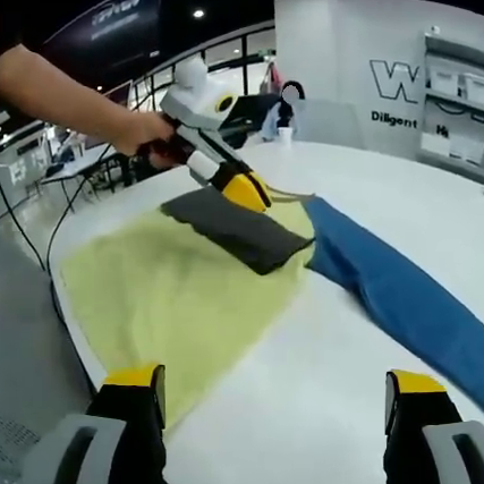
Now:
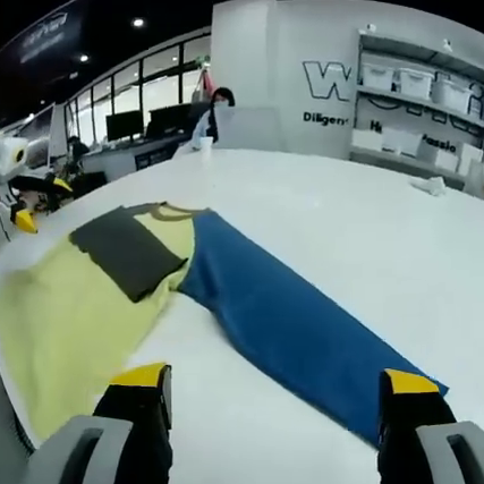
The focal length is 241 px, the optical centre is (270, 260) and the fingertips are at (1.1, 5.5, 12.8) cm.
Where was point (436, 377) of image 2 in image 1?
out of view
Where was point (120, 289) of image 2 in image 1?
[241, 261]
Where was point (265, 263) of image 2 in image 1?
[387, 251]
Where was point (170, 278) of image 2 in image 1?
[300, 255]
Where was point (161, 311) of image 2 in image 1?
[299, 285]
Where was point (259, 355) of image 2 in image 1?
[398, 331]
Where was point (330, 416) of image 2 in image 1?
[459, 388]
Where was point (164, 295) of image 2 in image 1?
[300, 270]
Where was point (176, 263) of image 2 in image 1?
[301, 242]
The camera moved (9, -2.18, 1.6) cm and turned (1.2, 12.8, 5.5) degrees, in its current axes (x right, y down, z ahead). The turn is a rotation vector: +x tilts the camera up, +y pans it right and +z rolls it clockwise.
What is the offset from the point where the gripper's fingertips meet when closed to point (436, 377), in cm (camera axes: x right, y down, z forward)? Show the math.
Match in image 1: out of view, so can't triangulate
Depth ≈ 16.6 cm
Right of the camera ≈ 15.6 cm
Down from the camera ≈ 11.0 cm
Offset = (right, down, depth) - fingertips = (15.6, 11.0, 16.6) - (1.1, 5.5, 12.8) = (14.5, 5.5, 3.8) cm
Would closing now pinch that exact spot? no
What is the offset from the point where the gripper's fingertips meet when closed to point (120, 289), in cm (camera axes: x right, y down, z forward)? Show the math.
Match in image 1: (241, 261)
Lens distortion: too large to triangulate
Depth ≈ 25.8 cm
Right of the camera ≈ -18.7 cm
Down from the camera ≈ 3.7 cm
Offset = (right, down, depth) - fingertips = (-18.7, 3.7, 25.8) - (1.1, 5.5, 12.8) = (-19.8, -1.8, 13.0) cm
Would closing now pinch that exact spot? no
